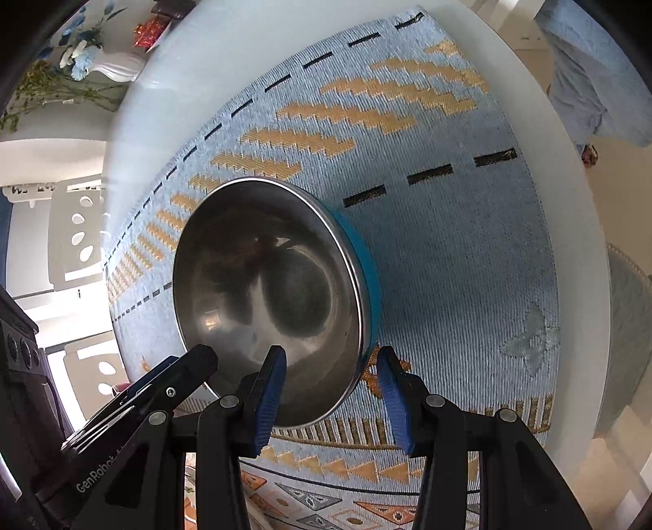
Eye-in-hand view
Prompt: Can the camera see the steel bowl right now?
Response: yes

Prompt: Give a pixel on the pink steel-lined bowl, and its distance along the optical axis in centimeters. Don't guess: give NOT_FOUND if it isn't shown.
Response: NOT_FOUND

